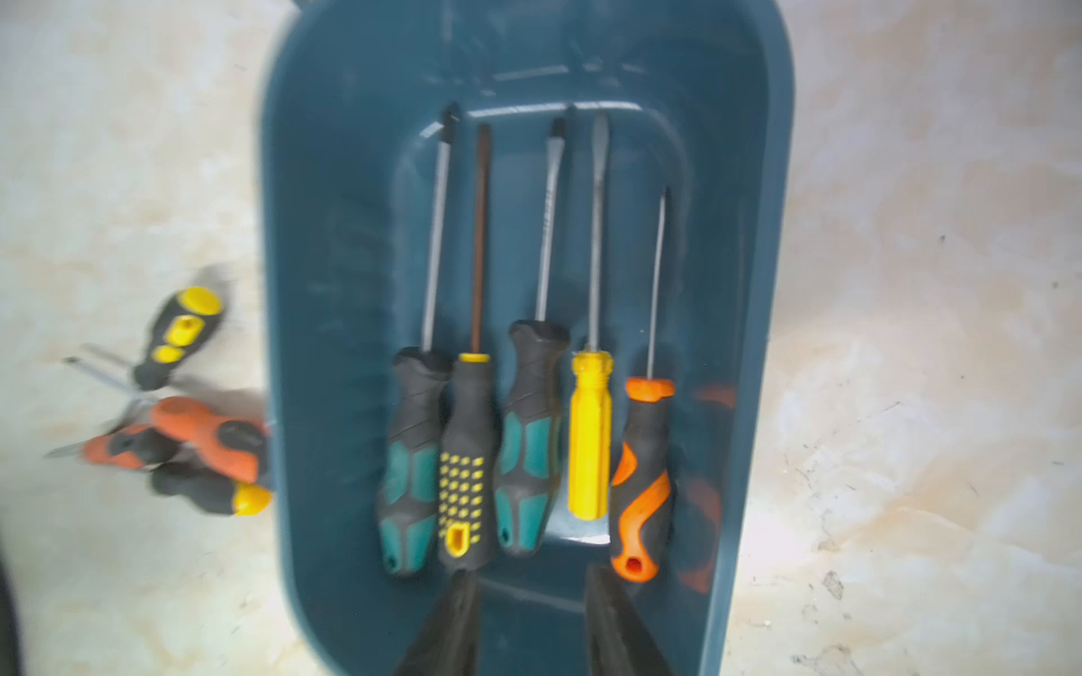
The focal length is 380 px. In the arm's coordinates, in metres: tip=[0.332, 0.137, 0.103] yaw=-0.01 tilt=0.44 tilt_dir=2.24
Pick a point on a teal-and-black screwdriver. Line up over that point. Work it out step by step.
Teal-and-black screwdriver: pixel (527, 463)
Going straight down, the gripper lands at: (583, 460)
Error right in the image: about -0.022 m
Error up in the image: about 0.001 m
Image right, in the arm's axes = (cos(yaw), sin(yaw)) = (cos(-0.01), sin(-0.01)) = (1.000, -0.010)
Image up, in the arm's axes = (-sin(yaw), cos(yaw)) = (0.010, 1.000)
Move = error right * image right + error up * image up = -0.022 * (1.000, -0.010) + 0.001 * (0.010, 1.000) = (-0.022, 0.001) m
Target = tip + move = (0.332, 0.137) + (-0.022, 0.001) = (0.310, 0.138) m
Distance to move = sqrt((-0.022)^2 + 0.001^2) = 0.022 m
Lined up to begin with (within 0.02 m)? 0.022 >= 0.02, so no
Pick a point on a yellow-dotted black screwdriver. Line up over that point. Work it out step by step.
Yellow-dotted black screwdriver: pixel (468, 522)
Going straight down, the gripper lands at: (583, 460)
Error right in the image: about -0.051 m
Error up in the image: about -0.030 m
Image right, in the arm's axes = (cos(yaw), sin(yaw)) = (cos(-0.01), sin(-0.01)) = (1.000, -0.010)
Image up, in the arm's axes = (-sin(yaw), cos(yaw)) = (0.010, 1.000)
Move = error right * image right + error up * image up = -0.051 * (1.000, -0.010) + (-0.030) * (0.010, 1.000) = (-0.051, -0.029) m
Target = tip + move = (0.332, 0.137) + (-0.051, -0.029) = (0.281, 0.108) m
Distance to move = sqrt((-0.051)^2 + (-0.029)^2) = 0.059 m
Lined up to begin with (within 0.02 m)? 0.059 >= 0.02, so no
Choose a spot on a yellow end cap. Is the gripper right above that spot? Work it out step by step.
Yellow end cap: pixel (197, 299)
Going straight down, the gripper lands at: (583, 460)
Error right in the image: about -0.217 m
Error up in the image: about 0.064 m
Image right, in the arm's axes = (cos(yaw), sin(yaw)) = (cos(-0.01), sin(-0.01)) = (1.000, -0.010)
Image up, in the arm's axes = (-sin(yaw), cos(yaw)) = (0.010, 1.000)
Move = error right * image right + error up * image up = -0.217 * (1.000, -0.010) + 0.064 * (0.010, 1.000) = (-0.216, 0.066) m
Target = tip + move = (0.332, 0.137) + (-0.216, 0.066) = (0.116, 0.203) m
Distance to move = sqrt((-0.216)^2 + 0.066^2) = 0.226 m
Lined up (within 0.02 m)? 0.226 >= 0.02, so no
